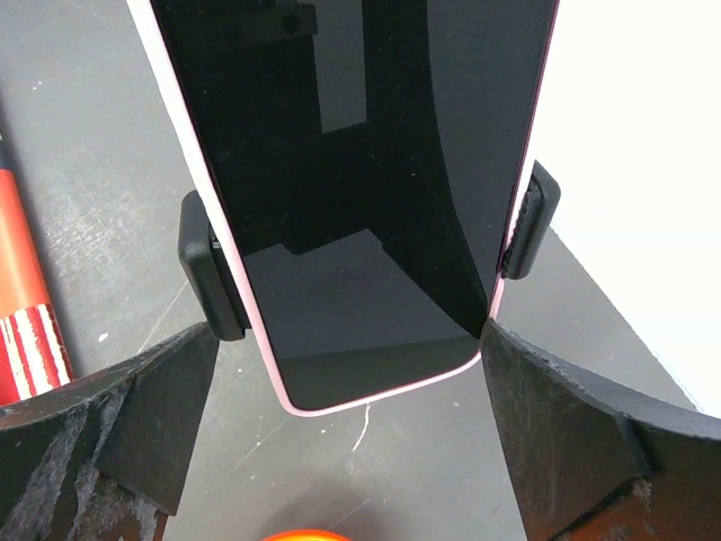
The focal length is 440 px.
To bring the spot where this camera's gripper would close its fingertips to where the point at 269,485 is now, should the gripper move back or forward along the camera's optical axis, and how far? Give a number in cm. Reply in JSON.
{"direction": "forward", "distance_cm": 13.5}

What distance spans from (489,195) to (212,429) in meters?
0.247

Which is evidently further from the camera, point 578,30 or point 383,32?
point 578,30

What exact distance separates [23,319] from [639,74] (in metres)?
0.394

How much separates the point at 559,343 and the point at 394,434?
0.139m

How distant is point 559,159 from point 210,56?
12.62 inches

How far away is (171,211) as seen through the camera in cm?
30.3

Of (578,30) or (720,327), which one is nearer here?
(578,30)

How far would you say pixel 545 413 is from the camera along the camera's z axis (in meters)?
0.101

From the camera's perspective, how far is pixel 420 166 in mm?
101

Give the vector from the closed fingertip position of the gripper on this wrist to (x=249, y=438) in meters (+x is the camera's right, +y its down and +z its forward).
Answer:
(-0.069, 0.087, 0.138)

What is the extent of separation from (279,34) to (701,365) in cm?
40.1

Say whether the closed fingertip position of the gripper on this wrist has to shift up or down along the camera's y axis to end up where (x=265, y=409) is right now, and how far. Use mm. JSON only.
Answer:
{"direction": "down", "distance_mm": 69}

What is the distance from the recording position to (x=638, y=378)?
0.328 m

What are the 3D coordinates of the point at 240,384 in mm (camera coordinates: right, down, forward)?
(-79, 73, 291)

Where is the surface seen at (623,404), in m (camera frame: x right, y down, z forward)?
(0.050, 0.025, 0.084)

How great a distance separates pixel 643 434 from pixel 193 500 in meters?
0.283

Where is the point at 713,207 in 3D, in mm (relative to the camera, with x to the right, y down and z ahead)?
(213, -40, 264)

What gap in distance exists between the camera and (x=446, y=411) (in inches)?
12.05

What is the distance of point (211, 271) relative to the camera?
11.1cm

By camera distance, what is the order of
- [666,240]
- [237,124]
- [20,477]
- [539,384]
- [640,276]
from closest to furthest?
1. [20,477]
2. [237,124]
3. [539,384]
4. [666,240]
5. [640,276]

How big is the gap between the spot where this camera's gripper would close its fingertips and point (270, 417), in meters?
0.169

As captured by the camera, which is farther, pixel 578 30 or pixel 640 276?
pixel 640 276

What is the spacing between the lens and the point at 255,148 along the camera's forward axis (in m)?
0.088

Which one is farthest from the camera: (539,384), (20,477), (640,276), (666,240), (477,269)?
(640,276)

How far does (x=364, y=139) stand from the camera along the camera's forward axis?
93 millimetres

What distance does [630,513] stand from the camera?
71 mm
